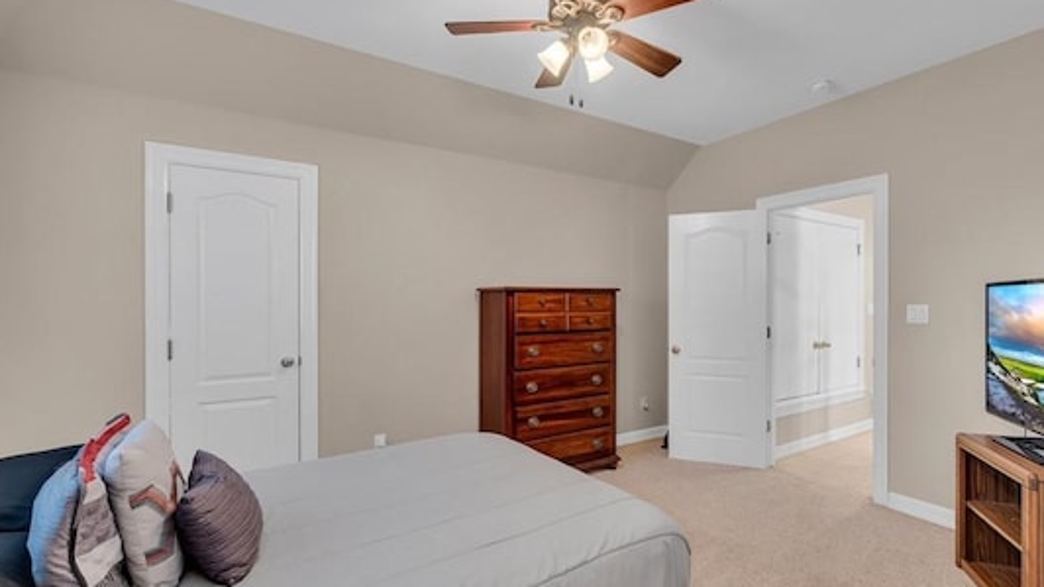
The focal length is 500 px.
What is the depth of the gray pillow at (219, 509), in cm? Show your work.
Edge pixels: (217, 455), (217, 584)
Physical size ~ 31.6 cm
Size in the image = 584 - 455 = 129 px
Depth = focal length * physical size / size in the image = 500 * 31.6 / 129 = 122.5 cm
